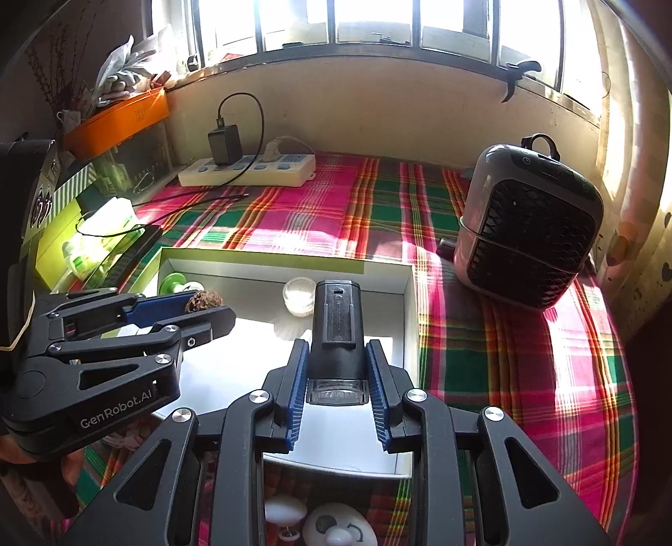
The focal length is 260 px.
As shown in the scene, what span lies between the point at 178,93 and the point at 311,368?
24.35 inches

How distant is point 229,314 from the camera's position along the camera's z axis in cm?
14.2

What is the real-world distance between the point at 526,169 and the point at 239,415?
20.2cm

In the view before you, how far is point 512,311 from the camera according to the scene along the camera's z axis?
195 millimetres

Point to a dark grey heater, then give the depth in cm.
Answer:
(529, 235), 14.5 cm

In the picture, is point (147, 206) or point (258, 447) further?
point (147, 206)

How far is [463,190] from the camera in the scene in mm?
349

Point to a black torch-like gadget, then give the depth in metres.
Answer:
(337, 332), 0.112 metres

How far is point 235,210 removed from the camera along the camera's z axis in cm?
31.7

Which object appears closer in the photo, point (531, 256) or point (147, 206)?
point (531, 256)

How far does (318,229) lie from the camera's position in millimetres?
280

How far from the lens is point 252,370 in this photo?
0.17 metres

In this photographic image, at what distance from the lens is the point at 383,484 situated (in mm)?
117

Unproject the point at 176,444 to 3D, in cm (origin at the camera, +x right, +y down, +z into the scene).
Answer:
(-4.4, 4.5, 5.1)

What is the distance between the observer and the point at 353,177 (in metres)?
0.37

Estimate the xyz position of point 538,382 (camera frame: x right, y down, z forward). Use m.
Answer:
(0.165, 0.082, 0.148)

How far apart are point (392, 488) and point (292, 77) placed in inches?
21.64

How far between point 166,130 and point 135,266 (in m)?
0.39

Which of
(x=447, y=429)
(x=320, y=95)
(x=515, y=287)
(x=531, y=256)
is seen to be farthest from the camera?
(x=320, y=95)
